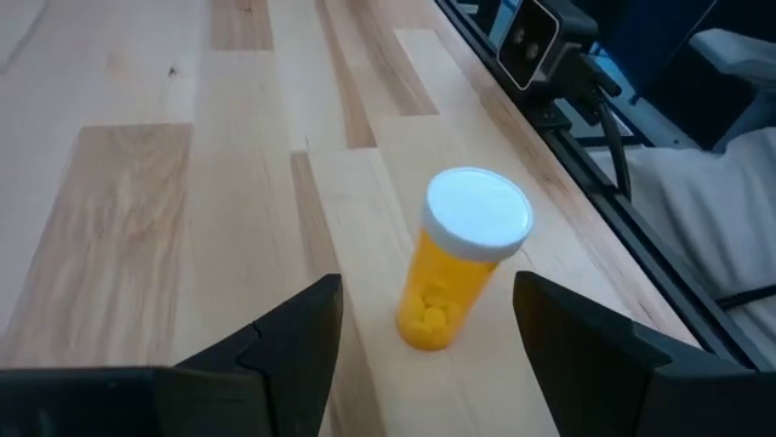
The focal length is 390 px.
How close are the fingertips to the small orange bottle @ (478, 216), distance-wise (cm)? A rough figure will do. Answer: 3 cm
